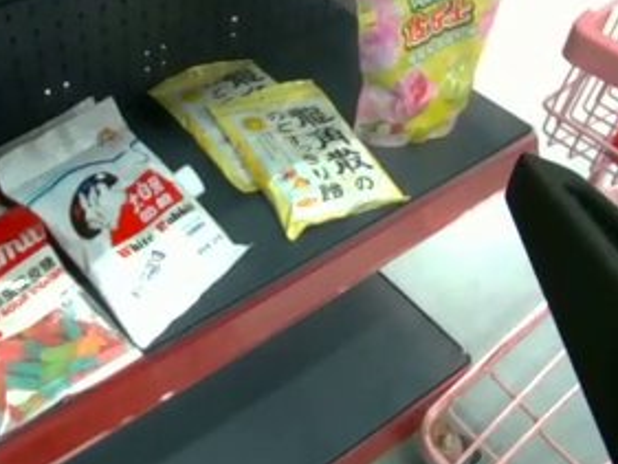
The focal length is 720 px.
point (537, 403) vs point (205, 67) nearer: point (205, 67)
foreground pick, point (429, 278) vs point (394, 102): point (394, 102)
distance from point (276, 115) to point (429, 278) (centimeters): 58
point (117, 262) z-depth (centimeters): 59
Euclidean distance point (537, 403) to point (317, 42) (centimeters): 63
